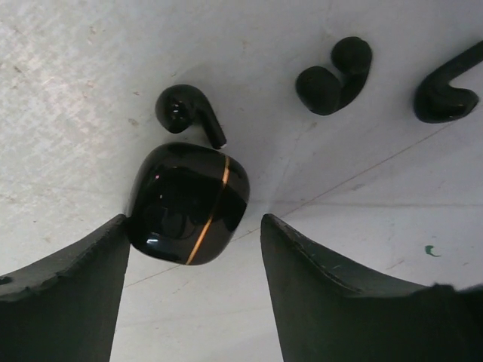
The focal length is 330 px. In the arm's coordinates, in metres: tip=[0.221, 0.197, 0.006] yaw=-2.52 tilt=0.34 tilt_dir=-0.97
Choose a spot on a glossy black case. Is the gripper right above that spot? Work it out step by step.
Glossy black case: pixel (188, 202)
Where the gripper would land: (193, 220)
Error right in the image ≈ -0.002 m
Error up in the image ≈ 0.025 m
Image right, in the arm's axes = (cos(yaw), sin(yaw)) = (cos(-2.52), sin(-2.52)) = (-0.813, -0.582)
Image up, in the arm's axes = (-sin(yaw), cos(yaw)) = (0.582, -0.813)
Move = error right × image right + error up × image up = -0.002 × (-0.813, -0.582) + 0.025 × (0.582, -0.813) = (0.016, -0.019) m
New position = tip + move = (0.221, 0.197) + (0.016, -0.019) = (0.237, 0.178) m
Length of the move = √(0.016² + (-0.019)²) = 0.025 m
Lined up (within 0.02 m)? 0.025 ≥ 0.02, so no
